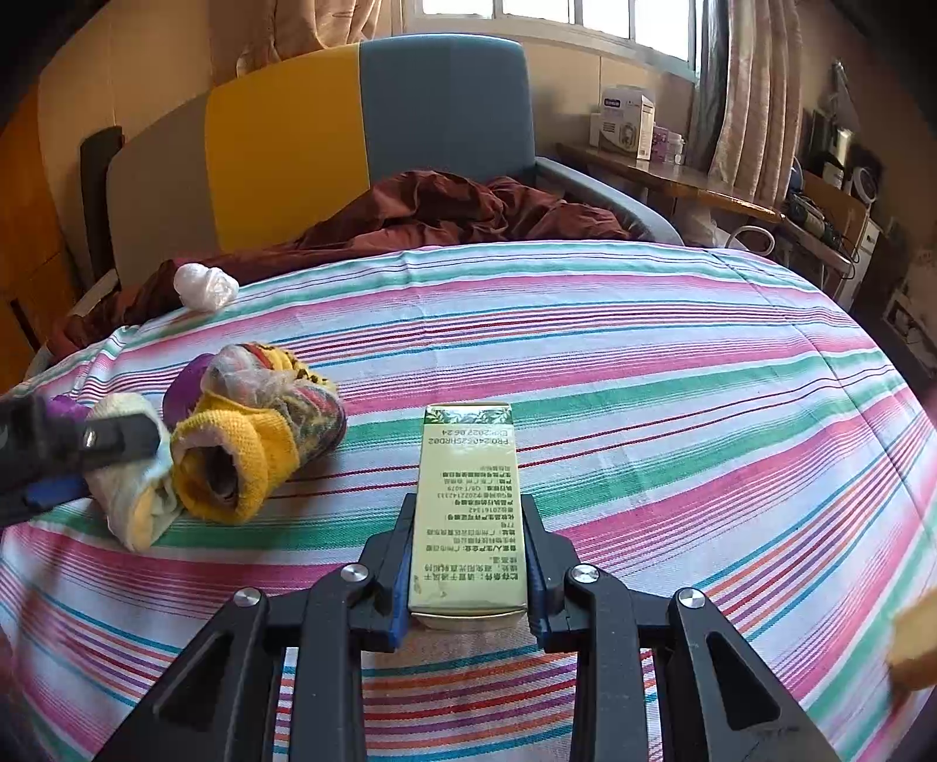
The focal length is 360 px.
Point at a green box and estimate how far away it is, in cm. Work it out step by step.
Pixel: (465, 510)
Edge pixels: (415, 513), (521, 511)
Apparent span = √((521 − 415)² + (513 − 511)²) = 106 px
Actual span ≈ 3.0 cm
Depth = focal length × actual span / apparent span = 360 × 3.0 / 106 = 10.2 cm
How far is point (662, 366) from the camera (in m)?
0.181
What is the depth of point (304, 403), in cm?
11.8
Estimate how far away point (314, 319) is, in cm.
21.5
